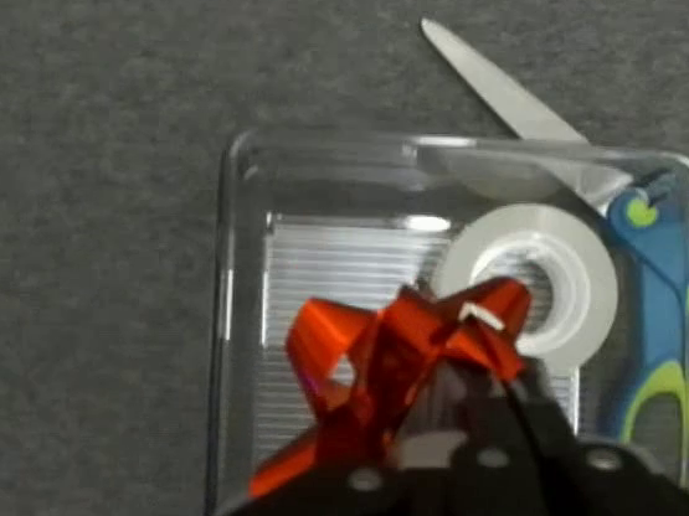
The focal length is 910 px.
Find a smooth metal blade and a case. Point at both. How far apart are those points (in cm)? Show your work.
Smooth metal blade: at (500, 89), depth ≈ 29.6 cm
Case: at (339, 177), depth ≈ 28.6 cm
Difference in the image plane ≈ 6.0 cm
Depth difference = 29.6 - 28.6 = 1.0 cm
Distance = √(difference in the image plane² + depth difference²) = √(6.0² + 1.0²) = 6.1 cm
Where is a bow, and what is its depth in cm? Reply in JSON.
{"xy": [401, 350], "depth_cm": 17.0}
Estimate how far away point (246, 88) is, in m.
0.287
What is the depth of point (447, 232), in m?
0.287
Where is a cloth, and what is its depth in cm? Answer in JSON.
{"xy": [16, 283], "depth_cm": 27.6}
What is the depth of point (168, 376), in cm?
27.9
